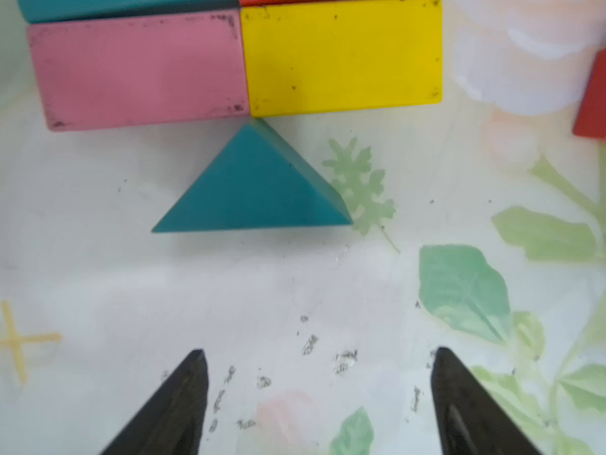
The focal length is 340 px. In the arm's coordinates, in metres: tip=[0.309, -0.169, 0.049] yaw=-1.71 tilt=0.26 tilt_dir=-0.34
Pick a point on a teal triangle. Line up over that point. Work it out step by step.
Teal triangle: at (251, 188)
Spot straight below the gripper: (318, 291)
Offset right in the image ≈ -0.020 m
Offset up in the image ≈ 0.047 m
Image right, in the arm's axes = (cos(yaw), sin(yaw)) = (cos(-1.71), sin(-1.71)) = (-0.139, -0.990)
Image up, in the arm's axes = (-sin(yaw), cos(yaw)) = (0.990, -0.139)
Move = offset right * image right + offset up * image up = -0.020 * (-0.139, -0.990) + 0.047 * (0.990, -0.139) = (0.049, 0.013) m
New position = tip + move = (0.309, -0.169) + (0.049, 0.013) = (0.358, -0.156) m
Distance to move = sqrt(0.049^2 + 0.013^2) = 0.051 m
Lined up before the move (within 0.02 m)? 0.051 >= 0.02, so no
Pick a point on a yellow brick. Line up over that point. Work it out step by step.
Yellow brick: at (343, 55)
Spot straight below the gripper: (318, 291)
Offset right in the image ≈ 0.007 m
Offset up in the image ≈ 0.081 m
Image right, in the arm's axes = (cos(yaw), sin(yaw)) = (cos(-1.71), sin(-1.71)) = (-0.139, -0.990)
Image up, in the arm's axes = (-sin(yaw), cos(yaw)) = (0.990, -0.139)
Move = offset right * image right + offset up * image up = 0.007 * (-0.139, -0.990) + 0.081 * (0.990, -0.139) = (0.079, -0.018) m
New position = tip + move = (0.309, -0.169) + (0.079, -0.018) = (0.388, -0.187) m
Distance to move = sqrt(0.079^2 + (-0.018)^2) = 0.081 m
Lined up before the move (within 0.02 m)? 0.081 >= 0.02, so no
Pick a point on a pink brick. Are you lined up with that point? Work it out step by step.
Pink brick: at (138, 67)
Spot straight below the gripper: (318, 291)
Offset right in the image ≈ -0.053 m
Offset up in the image ≈ 0.077 m
Image right, in the arm's axes = (cos(yaw), sin(yaw)) = (cos(-1.71), sin(-1.71)) = (-0.139, -0.990)
Image up, in the arm's axes = (-sin(yaw), cos(yaw)) = (0.990, -0.139)
Move = offset right * image right + offset up * image up = -0.053 * (-0.139, -0.990) + 0.077 * (0.990, -0.139) = (0.084, 0.042) m
New position = tip + move = (0.309, -0.169) + (0.084, 0.042) = (0.393, -0.127) m
Distance to move = sqrt(0.084^2 + 0.042^2) = 0.094 m
Lined up (within 0.02 m)? 0.094 >= 0.02, so no
